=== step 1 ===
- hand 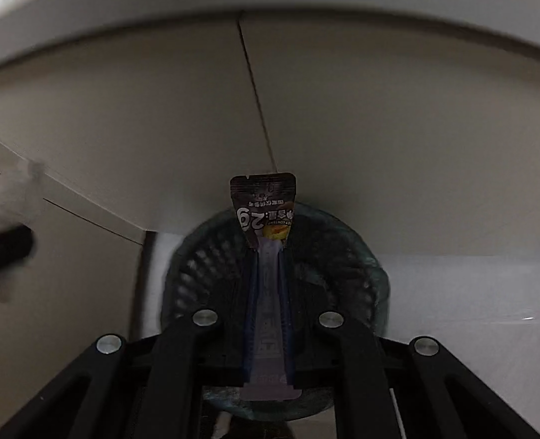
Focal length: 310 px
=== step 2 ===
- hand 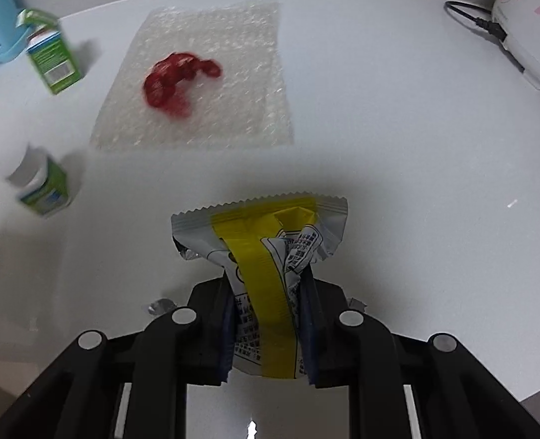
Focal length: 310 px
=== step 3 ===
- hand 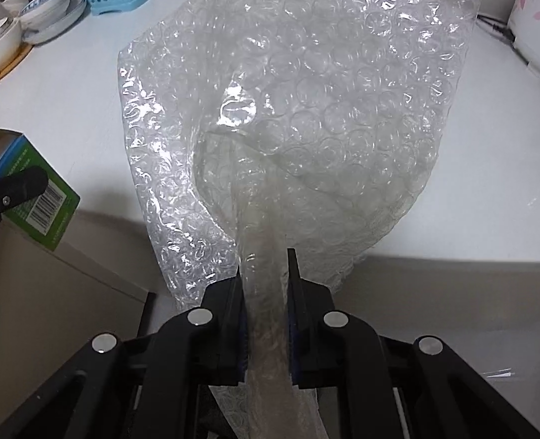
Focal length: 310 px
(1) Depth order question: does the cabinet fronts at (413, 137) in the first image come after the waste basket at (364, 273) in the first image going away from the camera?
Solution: Nope.
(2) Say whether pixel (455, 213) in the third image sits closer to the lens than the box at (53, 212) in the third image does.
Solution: Nope.
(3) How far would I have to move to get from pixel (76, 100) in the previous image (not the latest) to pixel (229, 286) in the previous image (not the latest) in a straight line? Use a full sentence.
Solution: The straight-line distance between pixel (76, 100) in the previous image (not the latest) and pixel (229, 286) in the previous image (not the latest) is 0.314 m.
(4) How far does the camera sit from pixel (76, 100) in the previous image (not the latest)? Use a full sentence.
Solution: Seen from the camera, pixel (76, 100) in the previous image (not the latest) lies at a depth of 0.281 m.
